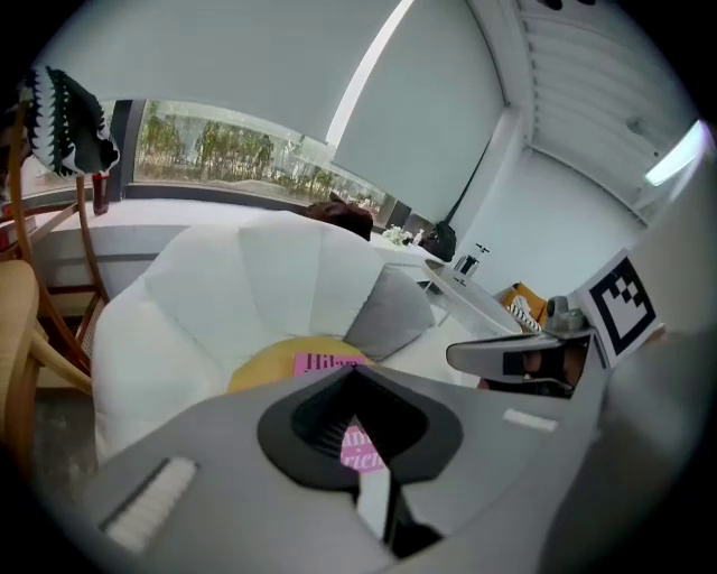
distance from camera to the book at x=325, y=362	34.8 cm
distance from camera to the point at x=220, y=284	32.4 cm
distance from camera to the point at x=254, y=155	59.8 cm
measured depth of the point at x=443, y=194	143.7 cm
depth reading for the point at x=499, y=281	240.8 cm
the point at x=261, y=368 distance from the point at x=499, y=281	343.8 cm
